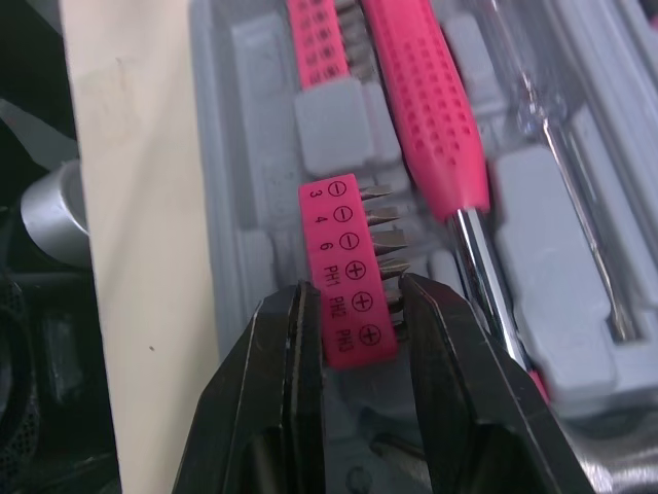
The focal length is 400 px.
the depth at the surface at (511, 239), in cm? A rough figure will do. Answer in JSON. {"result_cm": 10}
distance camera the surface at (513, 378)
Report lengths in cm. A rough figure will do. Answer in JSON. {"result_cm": 6}
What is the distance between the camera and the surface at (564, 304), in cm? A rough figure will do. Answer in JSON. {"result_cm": 9}
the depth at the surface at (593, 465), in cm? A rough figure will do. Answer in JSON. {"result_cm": 8}
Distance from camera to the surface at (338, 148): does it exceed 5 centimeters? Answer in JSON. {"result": true}
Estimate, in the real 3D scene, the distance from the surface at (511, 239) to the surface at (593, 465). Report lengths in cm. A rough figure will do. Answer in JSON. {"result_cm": 5}
